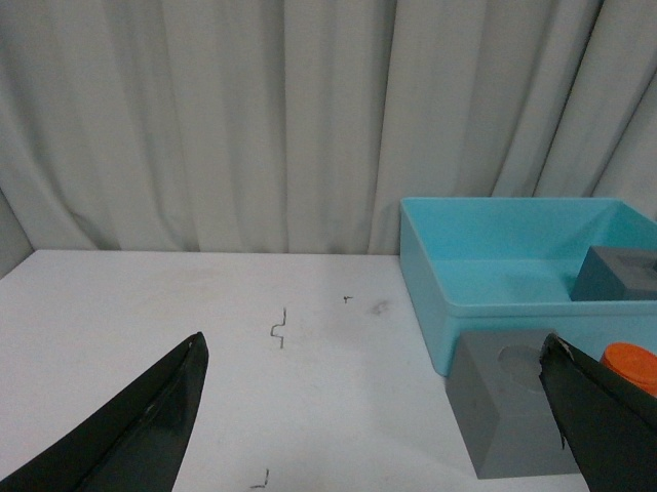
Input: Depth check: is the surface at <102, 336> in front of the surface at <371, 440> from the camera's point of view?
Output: no
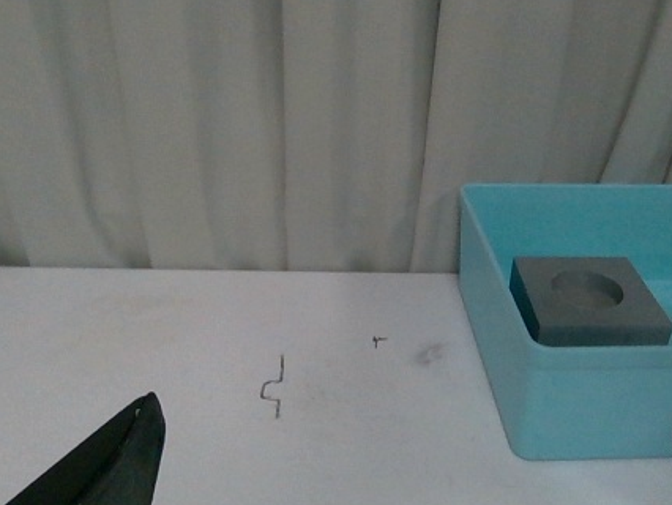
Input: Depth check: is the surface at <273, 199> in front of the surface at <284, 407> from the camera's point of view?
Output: no
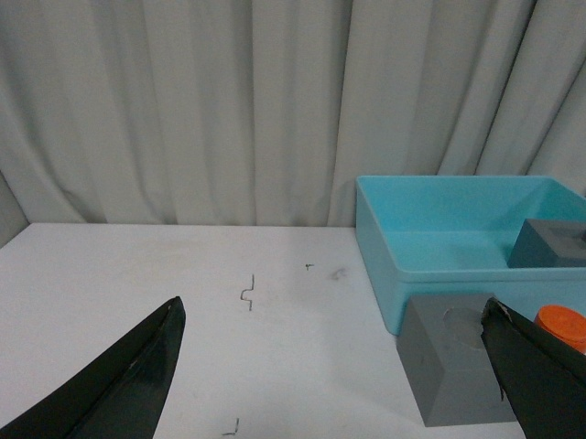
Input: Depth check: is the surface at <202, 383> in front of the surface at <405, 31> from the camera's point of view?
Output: yes
